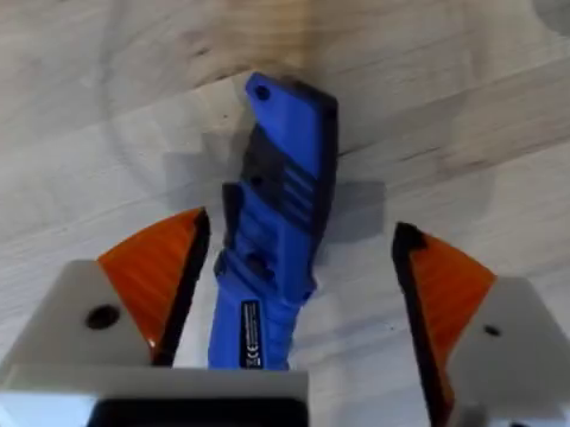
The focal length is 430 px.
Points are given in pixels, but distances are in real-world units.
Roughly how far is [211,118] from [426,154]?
0.118 meters

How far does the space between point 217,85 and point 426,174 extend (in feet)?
0.404

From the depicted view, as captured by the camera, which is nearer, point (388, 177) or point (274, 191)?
point (274, 191)

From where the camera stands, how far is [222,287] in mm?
227

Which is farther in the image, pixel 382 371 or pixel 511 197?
pixel 382 371

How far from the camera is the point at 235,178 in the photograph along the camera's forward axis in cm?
24.0

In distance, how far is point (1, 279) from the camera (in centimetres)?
26.2

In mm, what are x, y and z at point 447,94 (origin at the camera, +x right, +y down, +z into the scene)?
(84, -62, 224)

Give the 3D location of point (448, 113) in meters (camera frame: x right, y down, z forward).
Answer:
(0.087, -0.053, 0.228)

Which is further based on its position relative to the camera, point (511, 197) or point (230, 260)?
point (511, 197)

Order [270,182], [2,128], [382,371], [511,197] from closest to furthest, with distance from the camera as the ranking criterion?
1. [270,182]
2. [2,128]
3. [511,197]
4. [382,371]

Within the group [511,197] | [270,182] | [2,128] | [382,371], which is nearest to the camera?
[270,182]

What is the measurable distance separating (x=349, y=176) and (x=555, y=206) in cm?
12.4

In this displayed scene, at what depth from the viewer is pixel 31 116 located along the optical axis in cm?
22.4

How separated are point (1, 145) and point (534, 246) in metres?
0.307

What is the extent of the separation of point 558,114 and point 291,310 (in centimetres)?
17.8

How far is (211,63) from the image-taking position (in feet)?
0.707

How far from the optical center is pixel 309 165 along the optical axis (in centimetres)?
20.0

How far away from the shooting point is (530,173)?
0.243m

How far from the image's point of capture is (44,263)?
0.847 ft

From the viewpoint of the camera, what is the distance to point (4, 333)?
0.278 m

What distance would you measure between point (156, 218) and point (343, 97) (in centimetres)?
12.4

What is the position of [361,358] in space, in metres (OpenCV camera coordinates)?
(0.052, 0.099, 0.295)
